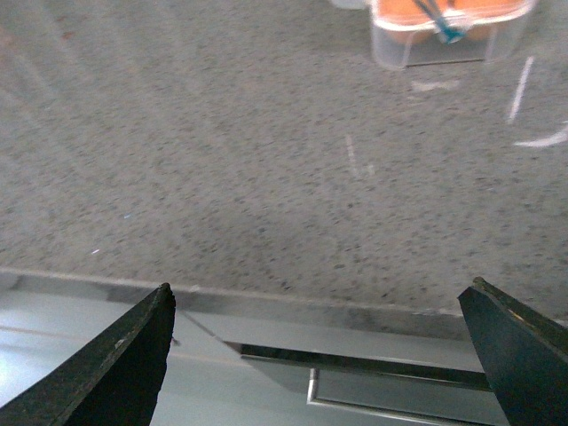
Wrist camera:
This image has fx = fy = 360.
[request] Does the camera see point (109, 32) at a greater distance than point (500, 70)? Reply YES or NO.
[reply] YES
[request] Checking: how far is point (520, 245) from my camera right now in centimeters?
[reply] roughly 16.8 cm
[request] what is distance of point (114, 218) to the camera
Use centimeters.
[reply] roughly 22.2 cm
